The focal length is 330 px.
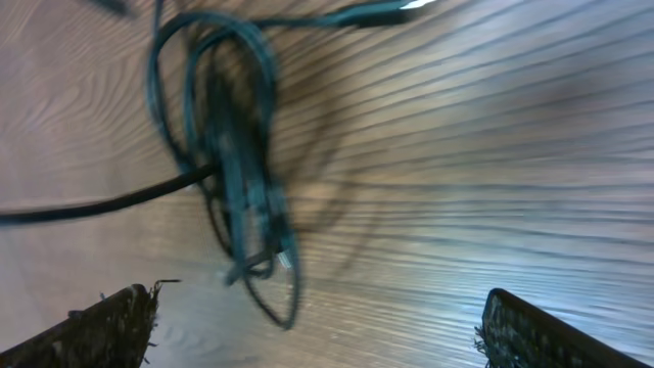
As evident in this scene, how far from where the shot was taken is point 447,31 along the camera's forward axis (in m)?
0.15

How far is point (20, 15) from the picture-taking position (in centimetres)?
37.1

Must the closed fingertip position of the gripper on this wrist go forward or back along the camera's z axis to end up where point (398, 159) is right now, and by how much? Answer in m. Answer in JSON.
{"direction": "forward", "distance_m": 0.087}

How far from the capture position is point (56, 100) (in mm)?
382

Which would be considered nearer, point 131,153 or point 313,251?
point 313,251

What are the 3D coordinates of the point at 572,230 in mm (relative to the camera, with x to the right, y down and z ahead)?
(111, 22, 147)

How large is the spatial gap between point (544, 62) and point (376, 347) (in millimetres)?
194

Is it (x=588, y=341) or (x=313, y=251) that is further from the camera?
(x=313, y=251)

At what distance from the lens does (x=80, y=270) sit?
494mm

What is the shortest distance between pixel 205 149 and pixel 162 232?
0.13 m

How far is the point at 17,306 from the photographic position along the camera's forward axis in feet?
2.19

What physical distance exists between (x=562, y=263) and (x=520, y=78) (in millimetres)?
87

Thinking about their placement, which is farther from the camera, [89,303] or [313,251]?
[89,303]

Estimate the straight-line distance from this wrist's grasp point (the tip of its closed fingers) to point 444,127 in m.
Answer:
0.11

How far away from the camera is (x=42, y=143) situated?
43.8 centimetres

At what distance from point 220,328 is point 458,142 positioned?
0.29 m

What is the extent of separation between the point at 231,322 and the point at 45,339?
0.900ft

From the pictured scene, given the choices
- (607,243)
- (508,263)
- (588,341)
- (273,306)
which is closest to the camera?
(588,341)

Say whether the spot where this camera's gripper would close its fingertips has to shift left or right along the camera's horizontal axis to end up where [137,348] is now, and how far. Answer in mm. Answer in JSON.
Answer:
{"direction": "left", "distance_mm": 48}

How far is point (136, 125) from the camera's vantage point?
308 millimetres

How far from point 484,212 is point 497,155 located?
29 millimetres

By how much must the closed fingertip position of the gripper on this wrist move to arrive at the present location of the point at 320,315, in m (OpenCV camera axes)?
(-0.003, 0.064, 0.152)

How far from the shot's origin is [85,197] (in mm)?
414

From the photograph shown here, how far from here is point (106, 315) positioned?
7.3cm

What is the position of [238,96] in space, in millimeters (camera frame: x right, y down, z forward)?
(-59, -59, 230)

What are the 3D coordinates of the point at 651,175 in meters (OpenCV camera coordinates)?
(0.128, -0.003, 0.128)

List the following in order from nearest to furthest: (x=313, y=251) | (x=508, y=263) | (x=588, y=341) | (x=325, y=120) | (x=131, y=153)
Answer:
(x=588, y=341) < (x=508, y=263) < (x=325, y=120) < (x=313, y=251) < (x=131, y=153)
